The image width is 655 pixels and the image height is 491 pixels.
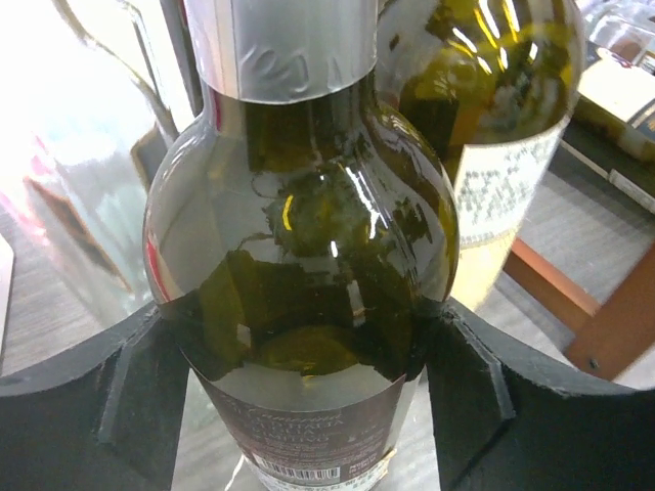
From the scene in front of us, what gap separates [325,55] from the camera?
0.226ft

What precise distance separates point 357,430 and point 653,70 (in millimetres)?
390

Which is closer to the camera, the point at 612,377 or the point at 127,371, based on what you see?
the point at 127,371

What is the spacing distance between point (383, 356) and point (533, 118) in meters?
0.09

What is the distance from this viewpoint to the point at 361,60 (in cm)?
7.5

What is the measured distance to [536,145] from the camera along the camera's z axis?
13.9 centimetres

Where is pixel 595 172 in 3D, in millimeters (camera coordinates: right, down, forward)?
(234, -64, 391)

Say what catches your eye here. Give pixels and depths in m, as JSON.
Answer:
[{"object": "wine bottle", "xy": [301, 266], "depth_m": 0.083}]

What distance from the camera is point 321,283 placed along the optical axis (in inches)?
3.34

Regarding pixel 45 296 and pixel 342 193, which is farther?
pixel 45 296

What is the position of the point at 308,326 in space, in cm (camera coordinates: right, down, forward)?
(-0.4, 1.6, 8.9)

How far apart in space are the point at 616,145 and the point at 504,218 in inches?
9.76

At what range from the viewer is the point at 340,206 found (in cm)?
8.2

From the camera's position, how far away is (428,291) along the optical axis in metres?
0.10

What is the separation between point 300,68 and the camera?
0.07 m

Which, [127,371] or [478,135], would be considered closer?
[127,371]

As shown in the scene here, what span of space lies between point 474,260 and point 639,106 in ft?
0.81

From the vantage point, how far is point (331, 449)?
0.409 ft
